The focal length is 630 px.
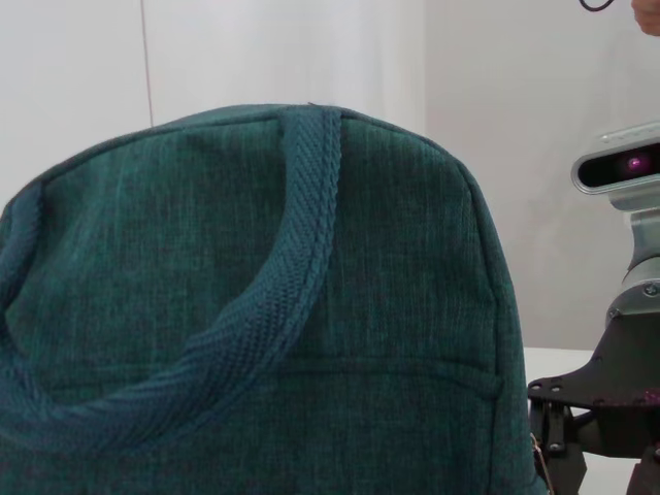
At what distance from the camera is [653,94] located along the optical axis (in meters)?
1.392

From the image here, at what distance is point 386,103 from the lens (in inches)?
48.18

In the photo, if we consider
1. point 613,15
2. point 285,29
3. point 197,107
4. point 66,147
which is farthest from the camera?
point 613,15

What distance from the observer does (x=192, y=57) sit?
0.639 meters

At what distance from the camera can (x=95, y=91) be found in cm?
51.8

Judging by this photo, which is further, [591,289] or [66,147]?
[591,289]

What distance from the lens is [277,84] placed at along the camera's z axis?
811 millimetres

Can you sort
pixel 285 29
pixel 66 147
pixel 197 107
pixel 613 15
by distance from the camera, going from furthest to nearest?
pixel 613 15 > pixel 285 29 > pixel 197 107 > pixel 66 147

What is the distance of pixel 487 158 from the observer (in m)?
1.507

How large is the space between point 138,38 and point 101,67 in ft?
0.196

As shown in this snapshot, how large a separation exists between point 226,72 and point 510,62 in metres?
0.970

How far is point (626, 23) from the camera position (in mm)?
1389

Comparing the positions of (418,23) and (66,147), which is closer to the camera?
(66,147)

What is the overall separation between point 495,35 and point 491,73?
85 millimetres

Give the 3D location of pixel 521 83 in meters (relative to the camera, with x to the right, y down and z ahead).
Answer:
(0.458, -0.388, 1.465)

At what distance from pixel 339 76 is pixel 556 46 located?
68.7 centimetres

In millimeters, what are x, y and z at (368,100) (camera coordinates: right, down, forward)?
(82, -270, 1133)

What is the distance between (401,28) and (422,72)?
176 mm

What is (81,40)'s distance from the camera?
505mm

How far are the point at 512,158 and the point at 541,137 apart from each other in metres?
0.079

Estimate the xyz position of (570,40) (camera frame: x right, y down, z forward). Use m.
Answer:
(0.555, -0.471, 1.424)

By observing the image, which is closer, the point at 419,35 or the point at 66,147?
the point at 66,147

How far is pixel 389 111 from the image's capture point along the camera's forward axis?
4.085 ft
